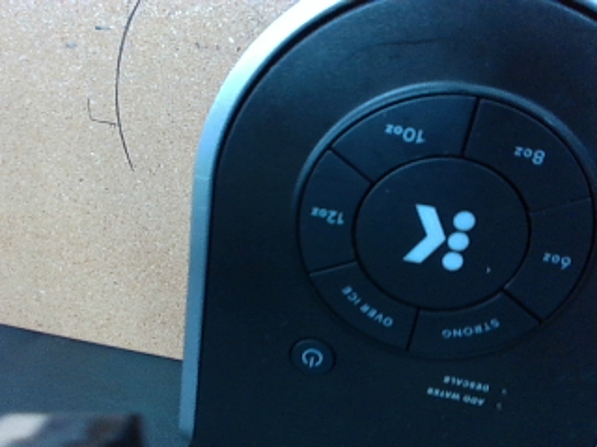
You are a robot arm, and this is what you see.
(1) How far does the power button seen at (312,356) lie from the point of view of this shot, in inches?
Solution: 6.0 inches
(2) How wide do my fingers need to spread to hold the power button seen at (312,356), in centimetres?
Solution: 1.1 centimetres
